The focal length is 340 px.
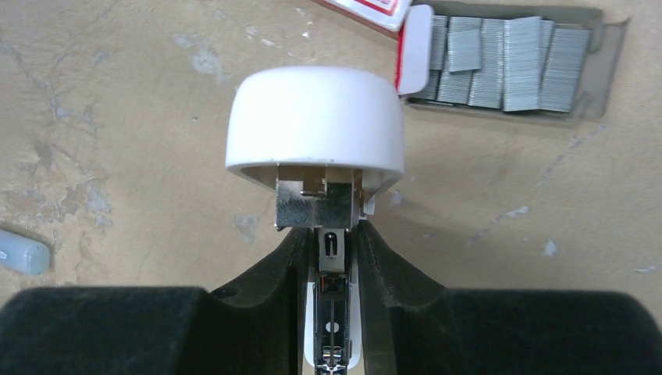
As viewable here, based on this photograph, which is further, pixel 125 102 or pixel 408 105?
pixel 125 102

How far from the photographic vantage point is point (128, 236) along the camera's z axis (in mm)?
216

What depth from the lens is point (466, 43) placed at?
134 mm

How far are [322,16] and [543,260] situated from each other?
0.498ft

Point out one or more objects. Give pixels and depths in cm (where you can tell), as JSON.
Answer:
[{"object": "red-and-white box", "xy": [367, 7]}, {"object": "beige table", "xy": [118, 117], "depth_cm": 20.2}, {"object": "stapler", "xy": [316, 117], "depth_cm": 8.8}, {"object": "staples", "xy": [500, 58], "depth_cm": 13.4}]

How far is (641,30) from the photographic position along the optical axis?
0.128m

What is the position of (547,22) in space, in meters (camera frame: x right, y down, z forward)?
(0.080, -0.065, 0.127)

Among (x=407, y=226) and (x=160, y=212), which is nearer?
(x=407, y=226)

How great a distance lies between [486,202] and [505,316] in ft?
0.434

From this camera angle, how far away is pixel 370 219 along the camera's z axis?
170 mm

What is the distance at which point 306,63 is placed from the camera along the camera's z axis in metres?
0.166

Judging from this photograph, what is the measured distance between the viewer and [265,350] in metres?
0.059

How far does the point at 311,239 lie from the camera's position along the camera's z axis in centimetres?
12.9

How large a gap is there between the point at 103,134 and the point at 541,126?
0.240 metres

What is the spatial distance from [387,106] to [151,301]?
7.8 cm

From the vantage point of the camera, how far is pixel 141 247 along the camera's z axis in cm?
21.4

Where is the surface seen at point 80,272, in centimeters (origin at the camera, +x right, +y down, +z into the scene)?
(-18.0, 5.5, 23.4)

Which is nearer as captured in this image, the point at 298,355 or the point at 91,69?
the point at 298,355
